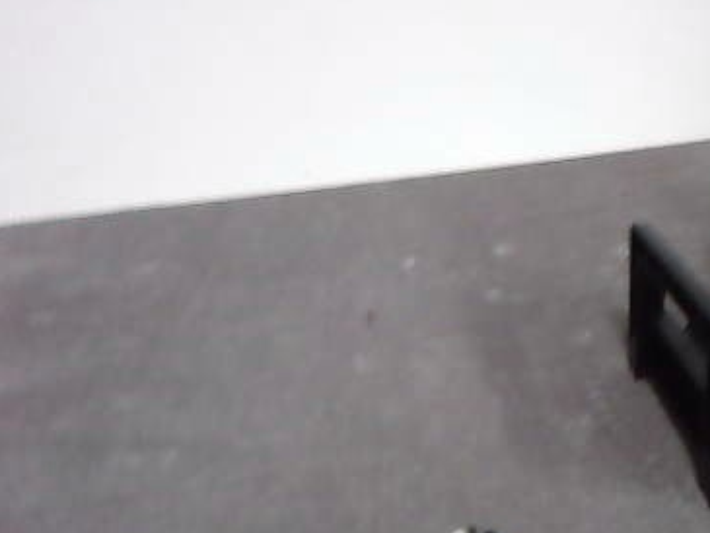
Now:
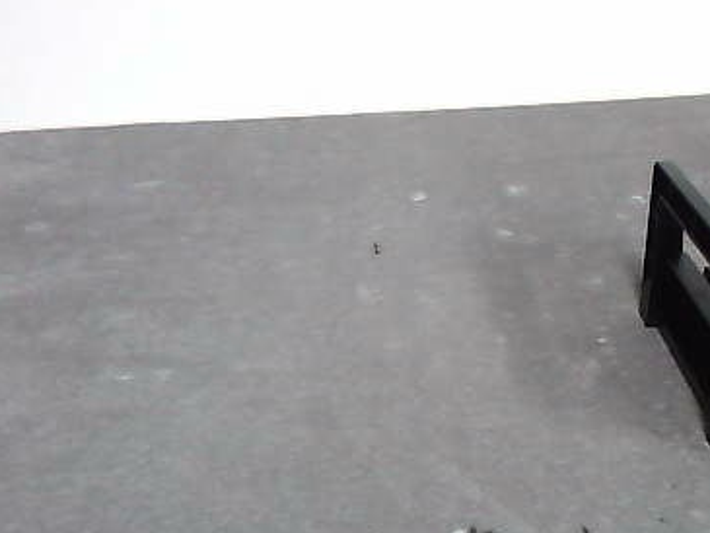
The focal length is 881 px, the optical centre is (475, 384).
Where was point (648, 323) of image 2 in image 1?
[638, 376]
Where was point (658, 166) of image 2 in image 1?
[634, 228]
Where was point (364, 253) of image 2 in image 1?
[359, 323]
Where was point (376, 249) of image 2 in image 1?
[370, 318]
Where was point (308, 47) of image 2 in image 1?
[295, 125]
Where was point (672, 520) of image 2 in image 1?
out of view
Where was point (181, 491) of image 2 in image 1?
out of view
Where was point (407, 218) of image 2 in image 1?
[399, 286]
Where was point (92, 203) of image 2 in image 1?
[94, 289]
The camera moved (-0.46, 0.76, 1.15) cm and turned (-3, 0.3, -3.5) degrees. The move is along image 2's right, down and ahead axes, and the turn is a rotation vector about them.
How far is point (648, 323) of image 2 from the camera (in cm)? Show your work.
Match in image 1: (638, 376)
Lens distortion: small
With the camera's turn undone = (638, 376) rotated by (3, -0.3, 3.5) degrees = (635, 340)
Shift in y = 340 - 323 = 17 px
Pixels from centre = 340 - 384 = -44 px
Depth = (focal length · move down - pixels from centre · move ahead) / shift = (881 · 0.76 - (-44) · 1.15) / 17 = (669.56 - (-50.6)) / 17 = 720.16 / 17 = 42.4 cm
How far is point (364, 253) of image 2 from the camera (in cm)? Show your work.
Match in image 1: (359, 323)
Lens distortion: small
With the camera's turn undone = (359, 323) rotated by (3, -0.3, 3.5) degrees = (359, 269)
Shift in y = 269 - 253 = 16 px
Pixels from centre = 269 - 384 = -115 px
Depth = (focal length · move down - pixels from centre · move ahead) / shift = (881 · 0.76 - (-115) · 1.15) / 16 = (669.56 - (-132.25)) / 16 = 801.81 / 16 = 50.1 cm
